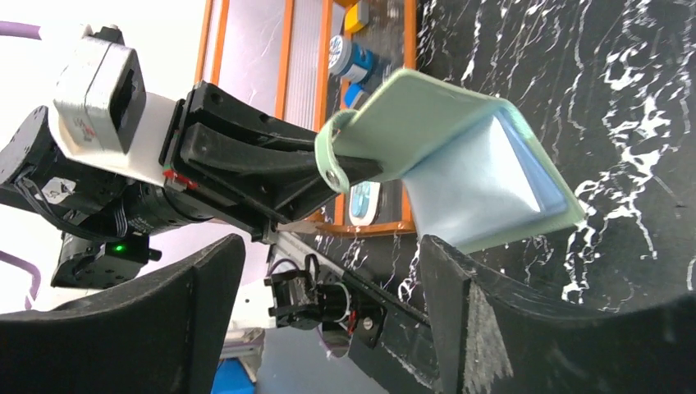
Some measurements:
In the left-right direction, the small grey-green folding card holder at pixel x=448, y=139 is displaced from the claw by 7.2 cm right.
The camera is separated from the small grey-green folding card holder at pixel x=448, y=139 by 22.3 cm.
